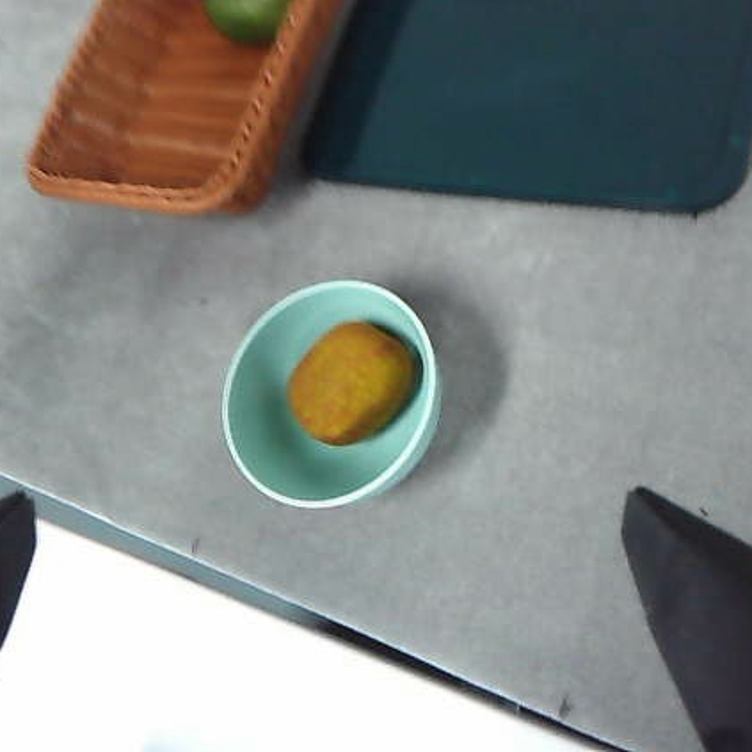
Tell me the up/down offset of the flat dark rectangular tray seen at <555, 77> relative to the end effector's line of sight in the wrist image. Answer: Go 1.4 inches up.
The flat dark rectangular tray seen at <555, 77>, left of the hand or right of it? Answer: From what I can see, right.
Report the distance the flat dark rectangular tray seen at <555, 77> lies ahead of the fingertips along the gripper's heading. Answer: 15.3 inches more.
